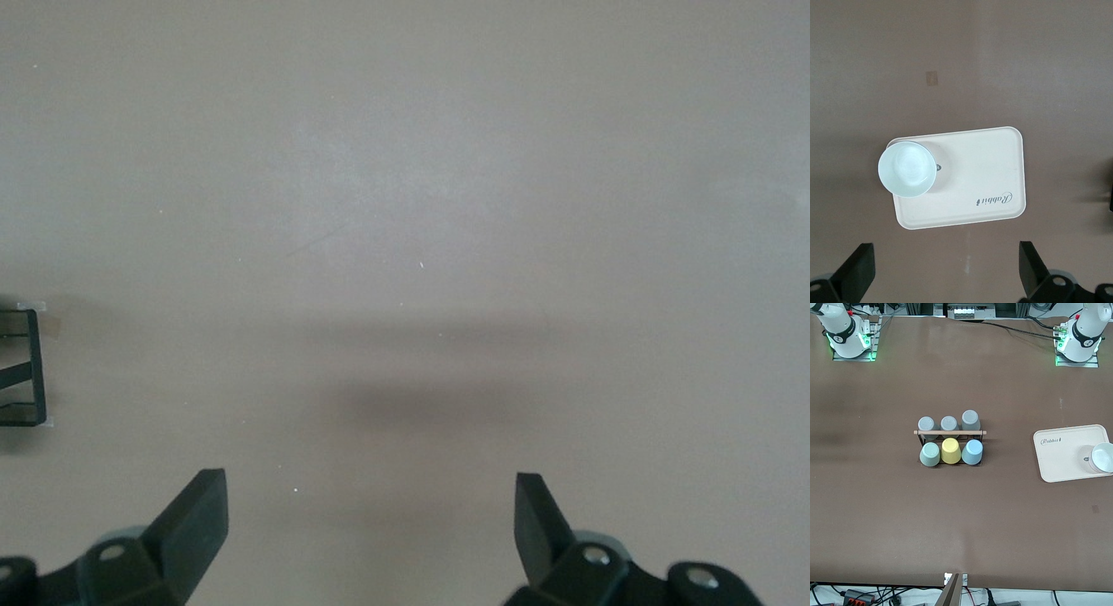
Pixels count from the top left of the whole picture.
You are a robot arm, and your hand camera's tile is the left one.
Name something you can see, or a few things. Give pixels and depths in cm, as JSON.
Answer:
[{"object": "rack", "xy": [26, 373], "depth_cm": 52.5}]

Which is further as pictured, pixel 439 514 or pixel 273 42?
pixel 439 514

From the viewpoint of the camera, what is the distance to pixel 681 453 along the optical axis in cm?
56.8

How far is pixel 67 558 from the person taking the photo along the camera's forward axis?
1.890ft

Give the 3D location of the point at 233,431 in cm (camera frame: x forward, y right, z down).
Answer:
(55.9, -20.0, 14.6)

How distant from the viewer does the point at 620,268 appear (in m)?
0.540

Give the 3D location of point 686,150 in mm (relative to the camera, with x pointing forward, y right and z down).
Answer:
(523, 300, -168)

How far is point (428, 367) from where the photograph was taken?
55.2 cm

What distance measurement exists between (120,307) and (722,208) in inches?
26.42

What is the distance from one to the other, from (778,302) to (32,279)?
83.2 centimetres

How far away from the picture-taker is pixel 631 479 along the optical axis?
572 millimetres

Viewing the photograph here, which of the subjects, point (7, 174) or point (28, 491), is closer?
point (7, 174)

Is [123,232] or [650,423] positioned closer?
[123,232]

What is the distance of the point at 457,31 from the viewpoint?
0.506 metres

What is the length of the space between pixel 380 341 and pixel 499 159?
0.236 m

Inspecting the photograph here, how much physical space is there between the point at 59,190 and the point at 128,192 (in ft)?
0.241

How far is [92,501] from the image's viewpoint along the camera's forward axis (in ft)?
1.861

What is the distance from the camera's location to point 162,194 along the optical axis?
524 mm
